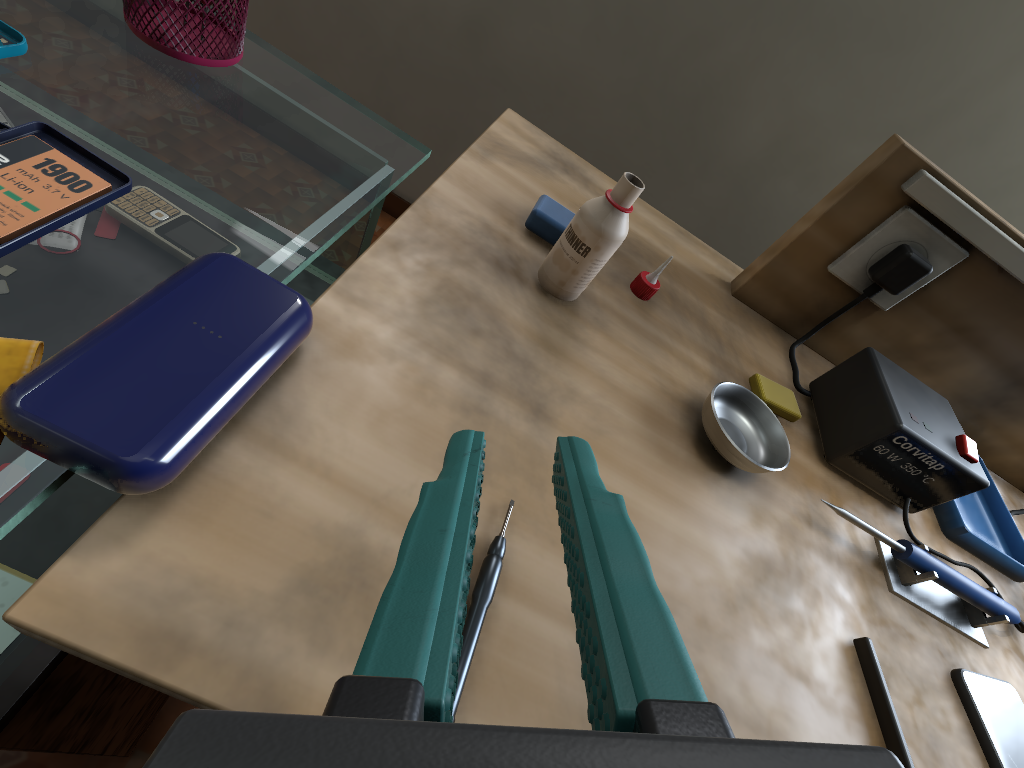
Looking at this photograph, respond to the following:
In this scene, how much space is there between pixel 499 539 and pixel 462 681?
65 millimetres

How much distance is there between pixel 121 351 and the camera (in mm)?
198

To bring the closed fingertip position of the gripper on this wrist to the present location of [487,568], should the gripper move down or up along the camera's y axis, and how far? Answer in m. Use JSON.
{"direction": "down", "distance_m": 0.065}

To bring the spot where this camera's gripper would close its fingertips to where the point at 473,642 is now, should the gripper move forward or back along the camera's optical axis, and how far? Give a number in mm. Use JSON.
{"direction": "forward", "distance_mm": 47}

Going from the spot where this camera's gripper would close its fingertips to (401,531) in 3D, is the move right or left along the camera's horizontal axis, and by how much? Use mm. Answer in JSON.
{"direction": "left", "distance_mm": 56}

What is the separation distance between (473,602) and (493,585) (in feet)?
0.040

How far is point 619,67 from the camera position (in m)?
1.366

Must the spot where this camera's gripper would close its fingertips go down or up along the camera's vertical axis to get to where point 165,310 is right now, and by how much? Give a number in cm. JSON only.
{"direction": "up", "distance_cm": 5.7}

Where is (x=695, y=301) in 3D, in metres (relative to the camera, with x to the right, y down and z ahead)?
(0.196, -0.088, 0.519)

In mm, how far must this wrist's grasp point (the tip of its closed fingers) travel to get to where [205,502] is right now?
139

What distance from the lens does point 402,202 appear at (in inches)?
71.93

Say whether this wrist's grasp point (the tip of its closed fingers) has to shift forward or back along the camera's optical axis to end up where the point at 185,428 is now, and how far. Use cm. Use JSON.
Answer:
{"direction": "forward", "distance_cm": 2.7}

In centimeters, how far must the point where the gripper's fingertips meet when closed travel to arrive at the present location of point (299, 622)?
11.7

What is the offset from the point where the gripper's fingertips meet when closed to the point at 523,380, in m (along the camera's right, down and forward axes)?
(0.005, -0.027, 0.166)

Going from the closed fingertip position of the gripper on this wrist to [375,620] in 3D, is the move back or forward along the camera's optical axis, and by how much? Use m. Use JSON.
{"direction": "back", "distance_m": 0.085}

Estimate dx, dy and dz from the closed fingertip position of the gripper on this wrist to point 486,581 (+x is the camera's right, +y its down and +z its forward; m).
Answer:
(-0.015, 0.069, 0.065)

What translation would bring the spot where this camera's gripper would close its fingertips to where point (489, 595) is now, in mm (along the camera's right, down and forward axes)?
(-13, 75, 62)

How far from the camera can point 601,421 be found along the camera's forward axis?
0.345 m

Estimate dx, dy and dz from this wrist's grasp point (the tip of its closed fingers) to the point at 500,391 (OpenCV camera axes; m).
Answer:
(-0.010, -0.020, 0.151)
